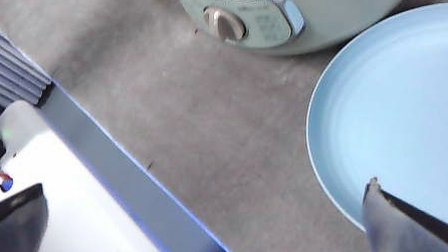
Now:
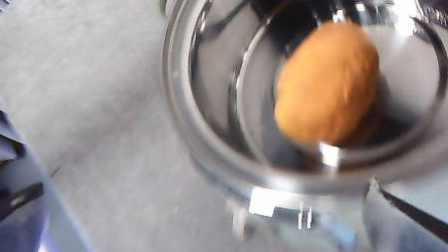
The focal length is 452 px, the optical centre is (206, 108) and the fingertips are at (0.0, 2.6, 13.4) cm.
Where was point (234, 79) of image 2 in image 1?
out of view
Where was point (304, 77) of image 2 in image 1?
out of view
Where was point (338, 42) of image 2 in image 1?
out of view
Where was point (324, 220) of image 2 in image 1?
[278, 0]
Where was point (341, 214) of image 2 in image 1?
out of view
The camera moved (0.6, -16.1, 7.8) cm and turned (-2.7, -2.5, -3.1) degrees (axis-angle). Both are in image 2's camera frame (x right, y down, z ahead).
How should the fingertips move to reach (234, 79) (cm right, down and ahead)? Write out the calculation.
Match in image 1: out of view, so can't triangulate
Depth by eye ≈ 37.1 cm
Right of the camera = (x - centre x) × depth / focal length = (234 - 206) × 37.1 / 452 = 2.3 cm
Down from the camera = (y - centre y) × depth / focal length = (79 - 108) × 37.1 / 452 = -2.4 cm
Offset = (right, down, depth) - fingertips = (2.3, -2.4, 37.1) - (0.0, 2.6, 13.4) = (2.3, -5.0, 23.7) cm
Between the fingers? no
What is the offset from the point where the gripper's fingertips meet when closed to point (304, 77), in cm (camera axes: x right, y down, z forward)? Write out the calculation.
Match in image 1: out of view, so can't triangulate
Depth by eye ≈ 30.3 cm
Right of the camera = (x - centre x) × depth / focal length = (304 - 206) × 30.3 / 452 = 6.6 cm
Down from the camera = (y - centre y) × depth / focal length = (77 - 108) × 30.3 / 452 = -2.1 cm
Offset = (right, down, depth) - fingertips = (6.6, -2.1, 30.3) - (0.0, 2.6, 13.4) = (6.6, -4.7, 16.9) cm
Between the fingers? no
